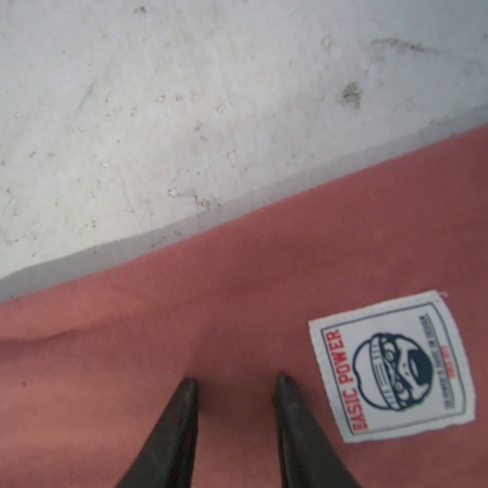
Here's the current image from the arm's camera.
Query: Would lifting the red fabric at x=23, y=395 straight up in the picture leave it on the right side of the image?
Result: no
Query: Which direction, right or left, would the sewn label at x=389, y=349 travel in this view if relocated farther from the gripper on the same side?
Result: right
